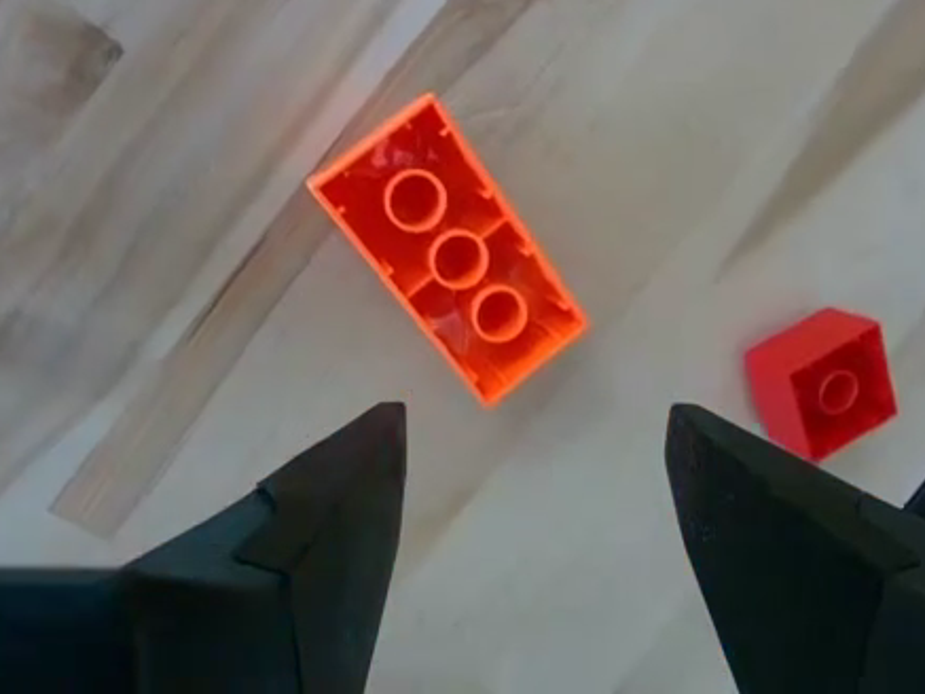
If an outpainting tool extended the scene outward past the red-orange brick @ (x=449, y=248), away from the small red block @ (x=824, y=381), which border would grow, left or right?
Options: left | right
left

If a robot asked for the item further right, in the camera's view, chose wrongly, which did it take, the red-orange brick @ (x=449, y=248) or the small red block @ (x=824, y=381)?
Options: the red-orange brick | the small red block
the red-orange brick

